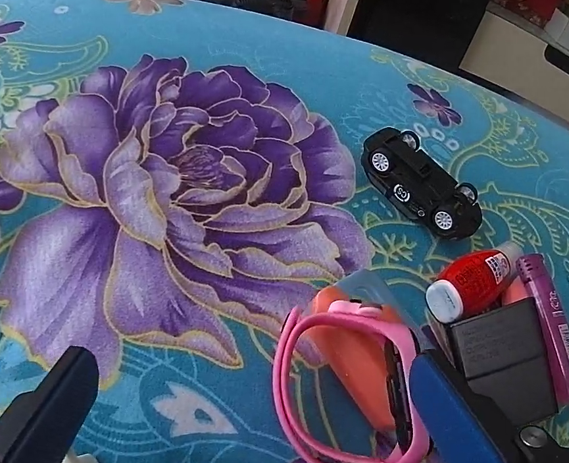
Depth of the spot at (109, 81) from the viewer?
0.223 meters, roughly.

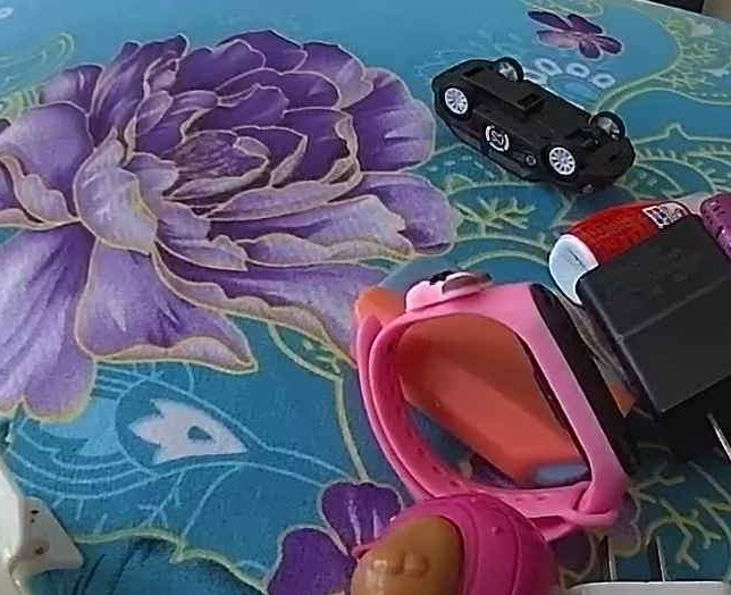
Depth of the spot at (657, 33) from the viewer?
0.327 meters, roughly.

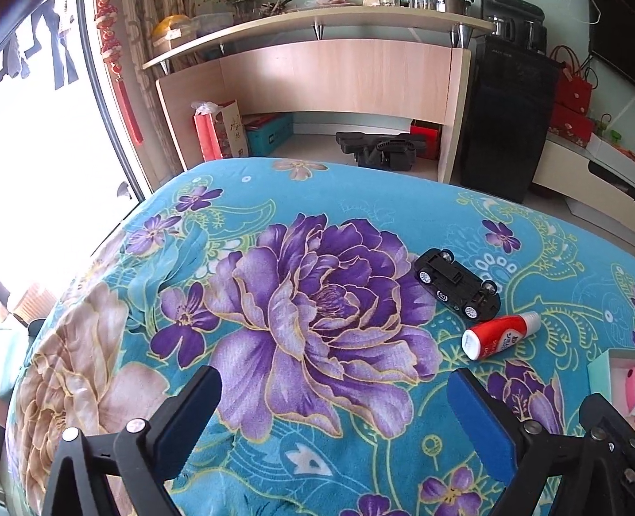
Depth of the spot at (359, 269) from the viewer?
0.228 meters, roughly.

